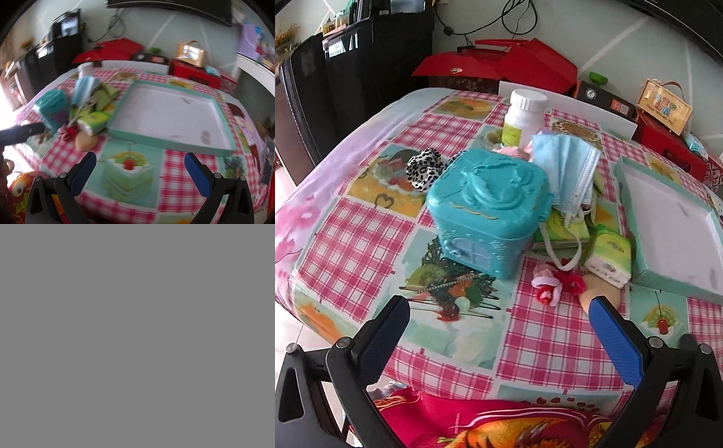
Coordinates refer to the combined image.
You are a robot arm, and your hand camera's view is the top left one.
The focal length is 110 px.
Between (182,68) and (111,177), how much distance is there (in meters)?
0.618

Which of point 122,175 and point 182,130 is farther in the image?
point 182,130

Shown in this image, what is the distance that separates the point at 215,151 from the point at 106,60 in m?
0.685

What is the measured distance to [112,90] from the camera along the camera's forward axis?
30.1cm

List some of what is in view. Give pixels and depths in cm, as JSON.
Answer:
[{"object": "shallow teal-rimmed tray", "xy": [221, 118], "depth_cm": 24.1}]

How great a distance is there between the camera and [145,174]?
0.160 m

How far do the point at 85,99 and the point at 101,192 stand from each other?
0.206 m

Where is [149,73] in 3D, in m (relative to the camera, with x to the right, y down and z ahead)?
(0.048, -0.235, 0.475)

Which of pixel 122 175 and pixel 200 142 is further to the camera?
pixel 200 142

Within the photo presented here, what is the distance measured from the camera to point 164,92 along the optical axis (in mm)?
348

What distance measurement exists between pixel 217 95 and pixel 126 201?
52.1 centimetres

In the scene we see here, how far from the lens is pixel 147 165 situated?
0.172 meters

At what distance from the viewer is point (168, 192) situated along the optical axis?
0.136 metres

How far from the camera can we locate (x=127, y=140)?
0.670 ft

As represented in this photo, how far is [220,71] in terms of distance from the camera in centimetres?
56.3

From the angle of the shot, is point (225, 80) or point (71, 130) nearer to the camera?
point (71, 130)

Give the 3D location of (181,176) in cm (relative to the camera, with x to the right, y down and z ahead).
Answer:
(7.2, 9.5, 15.6)

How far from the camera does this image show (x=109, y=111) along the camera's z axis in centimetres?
26.9
